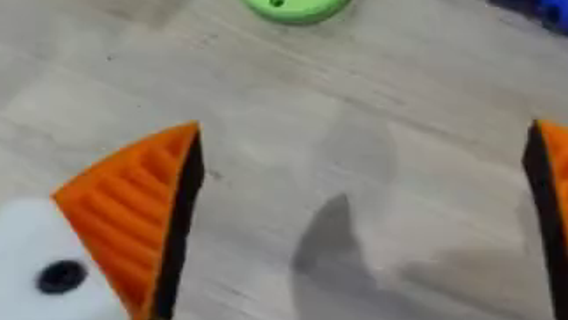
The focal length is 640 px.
camera depth of the surface at (329, 299) = 41.0 cm
depth of the surface at (197, 268) = 42.6 cm
Euclidean distance the surface at (329, 299) to the surface at (197, 268) = 8.7 cm
the surface at (338, 282) z distance from camera = 41.0 cm
Euclidean distance the surface at (301, 194) to the surface at (37, 58) = 20.8 cm
